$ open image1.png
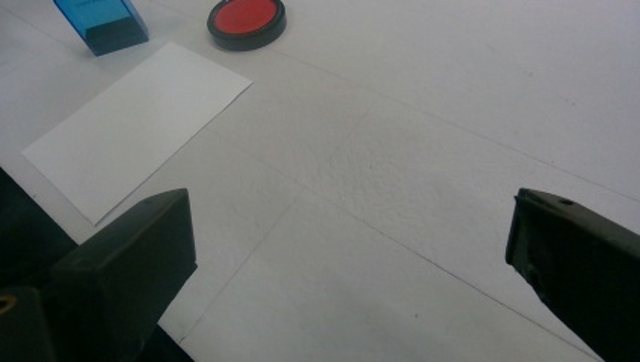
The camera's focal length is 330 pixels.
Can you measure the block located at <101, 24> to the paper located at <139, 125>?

0.106 metres

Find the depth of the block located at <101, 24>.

0.274 metres

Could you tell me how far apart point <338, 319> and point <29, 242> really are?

0.197 metres

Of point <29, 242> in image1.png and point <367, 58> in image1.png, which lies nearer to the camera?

point <29, 242> in image1.png

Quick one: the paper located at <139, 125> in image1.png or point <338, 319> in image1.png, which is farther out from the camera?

the paper located at <139, 125> in image1.png

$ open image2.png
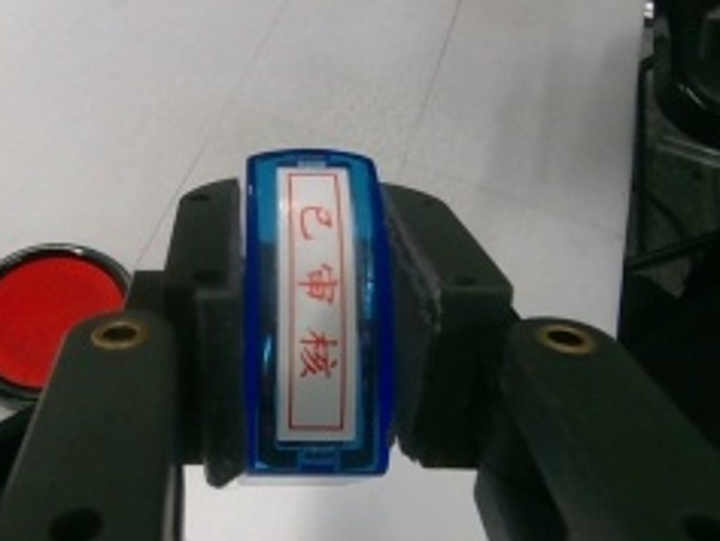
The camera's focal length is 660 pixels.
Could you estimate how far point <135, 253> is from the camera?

0.270 metres

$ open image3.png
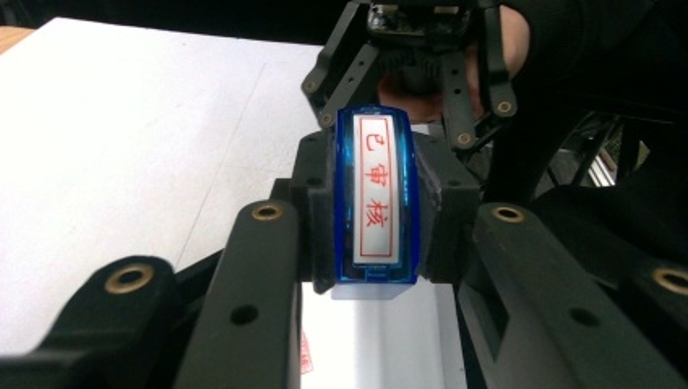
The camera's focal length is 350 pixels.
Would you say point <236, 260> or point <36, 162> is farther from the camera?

point <36, 162>

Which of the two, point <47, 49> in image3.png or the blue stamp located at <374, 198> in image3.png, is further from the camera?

point <47, 49> in image3.png

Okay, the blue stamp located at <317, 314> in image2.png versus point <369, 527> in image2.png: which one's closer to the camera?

the blue stamp located at <317, 314> in image2.png

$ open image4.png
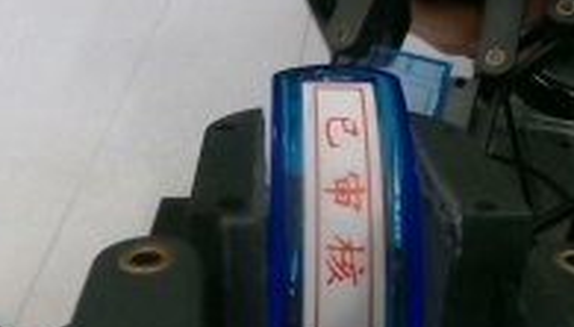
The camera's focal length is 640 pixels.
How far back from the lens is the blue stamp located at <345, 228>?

0.085 metres

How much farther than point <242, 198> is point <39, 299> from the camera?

0.175 metres

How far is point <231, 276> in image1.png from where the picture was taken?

0.180 metres

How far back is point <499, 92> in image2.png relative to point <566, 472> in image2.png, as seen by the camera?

0.301 metres

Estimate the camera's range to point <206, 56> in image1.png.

0.280 metres

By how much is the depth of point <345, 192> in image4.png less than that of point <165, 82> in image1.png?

0.181 metres

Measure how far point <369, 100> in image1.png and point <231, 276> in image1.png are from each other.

0.150 metres

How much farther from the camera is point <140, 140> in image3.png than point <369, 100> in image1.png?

0.096 metres

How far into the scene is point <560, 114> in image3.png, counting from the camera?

0.355 metres

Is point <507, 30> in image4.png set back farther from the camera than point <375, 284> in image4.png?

yes

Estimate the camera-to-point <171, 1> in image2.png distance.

0.361 metres

